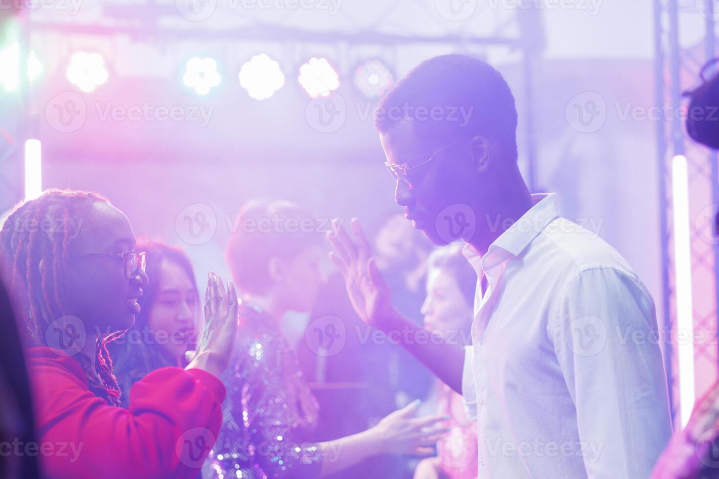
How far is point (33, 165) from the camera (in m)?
3.443
